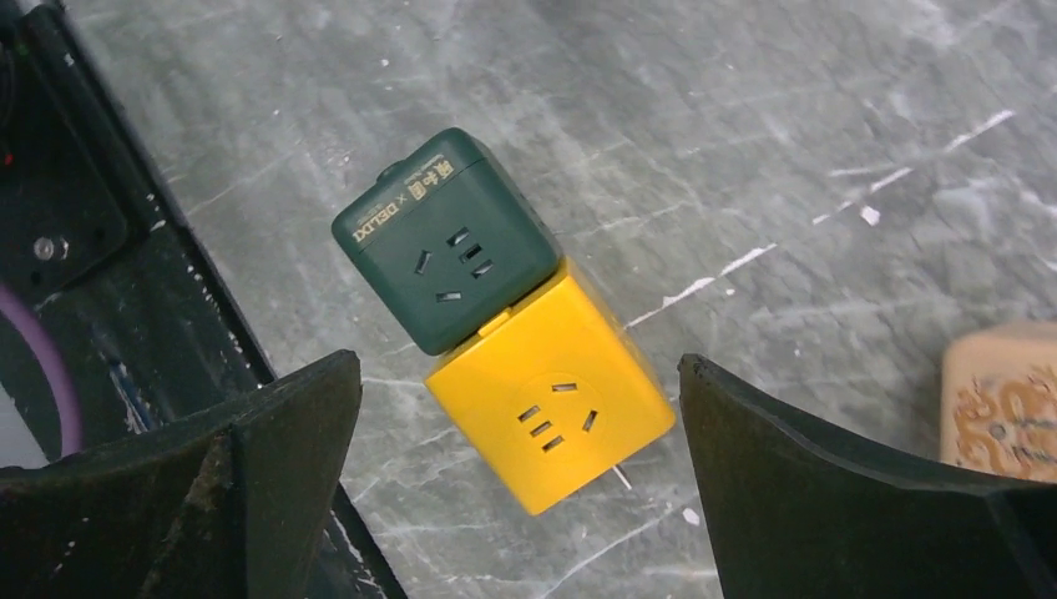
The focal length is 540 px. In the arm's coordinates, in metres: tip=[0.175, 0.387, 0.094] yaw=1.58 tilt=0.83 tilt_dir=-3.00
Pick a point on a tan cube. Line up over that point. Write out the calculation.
Tan cube: at (1000, 362)
Where the gripper would land: (528, 355)
Error right in the picture ≈ 0.142 m
Error up in the picture ≈ -0.002 m
Picture right, in the arm's axes = (cos(yaw), sin(yaw)) = (cos(1.58), sin(1.58)) = (-0.009, 1.000)
Picture up, in the arm's axes = (-sin(yaw), cos(yaw)) = (-1.000, -0.009)
Move = error right × picture right + error up × picture up = 0.142 × (-0.009, 1.000) + (-0.002) × (-1.000, -0.009) = (0.001, 0.142) m
New position = tip + move = (0.175, 0.387) + (0.001, 0.142) = (0.176, 0.529) m
Length of the move = √(0.001² + 0.142²) = 0.142 m
Lined up before moving (within 0.02 m)? 0.142 ≥ 0.02, so no
